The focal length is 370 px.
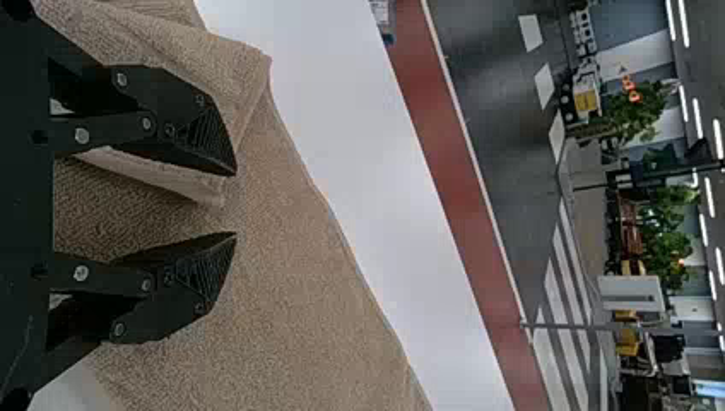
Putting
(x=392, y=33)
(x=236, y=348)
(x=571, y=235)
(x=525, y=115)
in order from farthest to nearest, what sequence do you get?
(x=571, y=235) > (x=525, y=115) > (x=392, y=33) > (x=236, y=348)

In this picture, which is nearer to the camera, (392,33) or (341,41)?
(341,41)

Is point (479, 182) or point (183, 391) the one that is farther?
point (479, 182)

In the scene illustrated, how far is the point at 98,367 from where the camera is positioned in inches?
6.17

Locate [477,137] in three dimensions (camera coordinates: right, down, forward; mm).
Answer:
(992, -570, 3188)

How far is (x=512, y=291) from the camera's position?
10.641 feet

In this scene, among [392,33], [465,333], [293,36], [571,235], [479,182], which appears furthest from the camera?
[571,235]

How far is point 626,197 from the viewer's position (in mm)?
11670

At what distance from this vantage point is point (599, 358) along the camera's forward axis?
21.063ft

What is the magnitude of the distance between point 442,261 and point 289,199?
0.25 m

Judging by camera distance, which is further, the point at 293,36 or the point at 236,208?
the point at 293,36

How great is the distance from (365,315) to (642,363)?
960.0 centimetres

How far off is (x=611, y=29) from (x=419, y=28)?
1299.9cm

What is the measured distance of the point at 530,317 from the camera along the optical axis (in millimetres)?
3591

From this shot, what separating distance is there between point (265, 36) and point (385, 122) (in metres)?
0.16

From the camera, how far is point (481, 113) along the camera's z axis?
339.1 centimetres

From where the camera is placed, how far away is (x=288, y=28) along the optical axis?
0.998 ft

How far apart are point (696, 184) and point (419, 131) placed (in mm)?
12513

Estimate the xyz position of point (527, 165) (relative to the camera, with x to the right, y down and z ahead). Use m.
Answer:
(2.011, -0.473, 4.507)

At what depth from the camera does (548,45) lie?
777.2 cm

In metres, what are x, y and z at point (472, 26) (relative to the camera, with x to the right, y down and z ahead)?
(1.080, -1.740, 3.612)

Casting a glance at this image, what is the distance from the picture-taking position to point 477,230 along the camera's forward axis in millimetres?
2829

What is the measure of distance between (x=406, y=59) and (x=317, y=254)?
227.8cm
